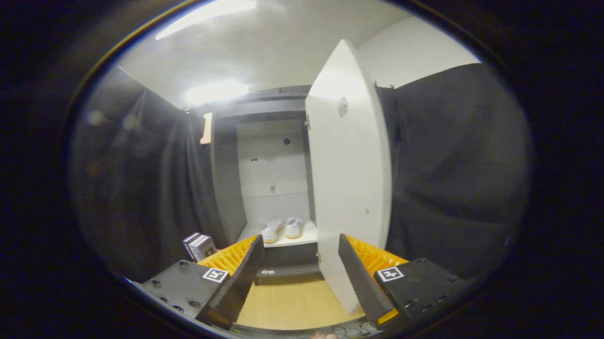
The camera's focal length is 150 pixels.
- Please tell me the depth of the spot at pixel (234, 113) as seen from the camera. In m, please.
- That's 0.431 metres.
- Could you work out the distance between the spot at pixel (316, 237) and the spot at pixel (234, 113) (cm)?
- ~60.4 centimetres
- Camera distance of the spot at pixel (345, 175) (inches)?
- About 12.7 inches from the camera.
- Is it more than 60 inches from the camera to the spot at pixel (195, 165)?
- No.
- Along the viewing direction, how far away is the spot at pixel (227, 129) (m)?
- Close to 0.595 metres.
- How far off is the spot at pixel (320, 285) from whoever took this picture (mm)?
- 570 millimetres from the camera.
